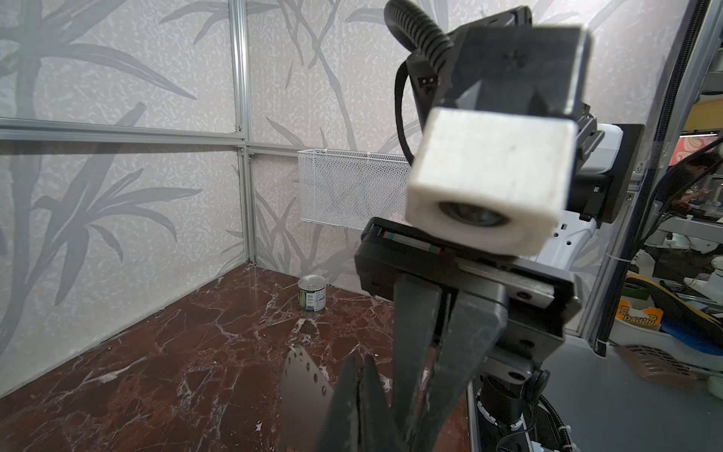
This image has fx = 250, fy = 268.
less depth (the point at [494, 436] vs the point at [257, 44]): The point at [494, 436].
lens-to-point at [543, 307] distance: 116mm.
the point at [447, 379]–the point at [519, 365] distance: 61mm.
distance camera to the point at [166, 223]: 650mm.
